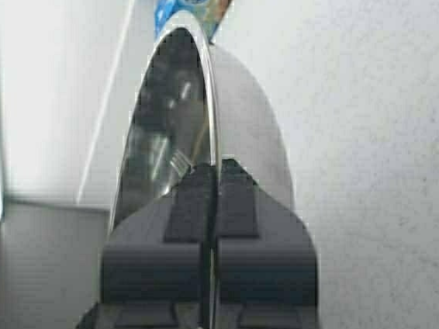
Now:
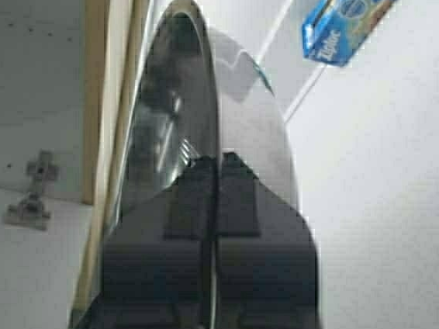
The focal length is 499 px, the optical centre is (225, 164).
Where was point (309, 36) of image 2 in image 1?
[160, 25]
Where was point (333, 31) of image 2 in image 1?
hidden
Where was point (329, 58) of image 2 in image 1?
hidden
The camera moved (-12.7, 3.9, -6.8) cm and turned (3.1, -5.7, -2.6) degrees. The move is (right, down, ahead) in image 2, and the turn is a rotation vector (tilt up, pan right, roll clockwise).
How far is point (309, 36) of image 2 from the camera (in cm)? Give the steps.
In image 1: (160, 25)
Lens distortion: small
Without the rotation = (160, 25) rotated by (-3.1, 5.7, 2.6) degrees = (216, 53)
Parallax in x = 216 − 309 = -93 px
Pixels from centre = 216 − 225 = -9 px
Depth = (focal length × move right − pixels from centre × move ahead) / parallax = (499 × (-12.7) − (-9) × (-6.8)) / (-93) = (-6337.3 − 61.2) / (-93) = -6398.5 / (-93) = 68.8 cm
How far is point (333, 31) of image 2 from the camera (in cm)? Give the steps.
In image 1: hidden, so can't triangulate
Depth ≈ 64.1 cm
